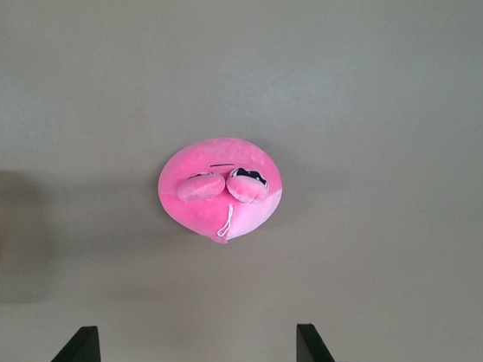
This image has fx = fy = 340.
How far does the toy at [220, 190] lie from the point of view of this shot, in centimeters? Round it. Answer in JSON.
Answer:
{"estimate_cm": 42}
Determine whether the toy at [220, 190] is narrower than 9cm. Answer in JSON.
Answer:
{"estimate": false}
